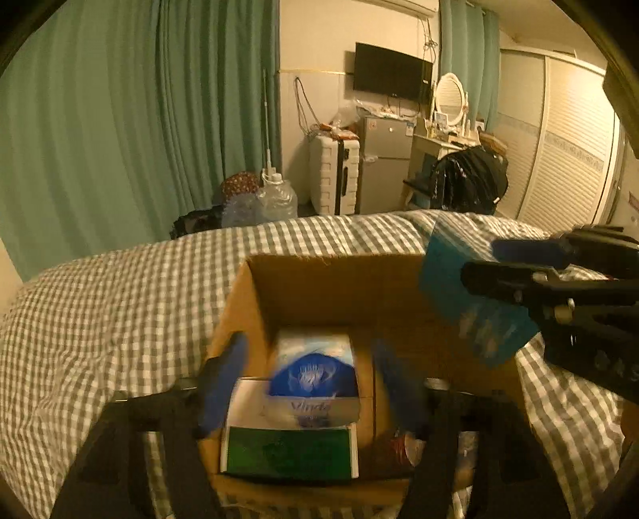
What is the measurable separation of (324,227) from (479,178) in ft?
3.429

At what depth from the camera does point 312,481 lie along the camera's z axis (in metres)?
0.113

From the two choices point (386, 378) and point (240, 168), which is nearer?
point (386, 378)

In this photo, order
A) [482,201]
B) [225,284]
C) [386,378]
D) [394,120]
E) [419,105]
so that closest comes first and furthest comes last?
[386,378]
[225,284]
[482,201]
[394,120]
[419,105]

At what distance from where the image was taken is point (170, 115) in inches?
53.71

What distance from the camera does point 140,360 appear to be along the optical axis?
0.788 feet

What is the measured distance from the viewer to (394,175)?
5.513 feet

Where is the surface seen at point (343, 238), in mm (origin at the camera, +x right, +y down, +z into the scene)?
(56, -58, 405)

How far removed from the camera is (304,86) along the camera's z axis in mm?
1503

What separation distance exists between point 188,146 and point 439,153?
1.978 m

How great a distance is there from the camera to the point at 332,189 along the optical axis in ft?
5.393

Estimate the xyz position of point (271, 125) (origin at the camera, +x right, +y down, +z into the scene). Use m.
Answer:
(-0.308, -1.180, 1.700)

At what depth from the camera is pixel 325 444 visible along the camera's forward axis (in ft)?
0.424

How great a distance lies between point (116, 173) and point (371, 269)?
126.7 cm

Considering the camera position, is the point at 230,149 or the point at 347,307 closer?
the point at 347,307

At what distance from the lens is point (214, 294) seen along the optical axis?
0.315m

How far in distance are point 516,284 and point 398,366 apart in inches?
2.43

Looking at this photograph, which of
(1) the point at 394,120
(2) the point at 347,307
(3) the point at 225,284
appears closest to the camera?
(2) the point at 347,307

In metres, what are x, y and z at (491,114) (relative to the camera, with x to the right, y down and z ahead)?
(1.932, -1.692, 1.662)

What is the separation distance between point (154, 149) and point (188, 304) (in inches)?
66.11

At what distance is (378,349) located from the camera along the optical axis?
0.108 meters

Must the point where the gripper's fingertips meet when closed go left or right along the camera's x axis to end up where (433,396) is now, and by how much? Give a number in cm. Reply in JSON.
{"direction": "right", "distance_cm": 4.4}

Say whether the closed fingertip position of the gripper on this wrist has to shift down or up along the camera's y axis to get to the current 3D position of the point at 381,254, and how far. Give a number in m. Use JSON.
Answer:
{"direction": "up", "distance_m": 0.051}

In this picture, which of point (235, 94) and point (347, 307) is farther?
point (235, 94)

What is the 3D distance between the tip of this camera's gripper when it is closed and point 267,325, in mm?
132

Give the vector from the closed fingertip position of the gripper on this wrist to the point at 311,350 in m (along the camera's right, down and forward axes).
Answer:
(0.001, 0.017, 0.029)

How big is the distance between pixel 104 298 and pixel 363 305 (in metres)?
0.405
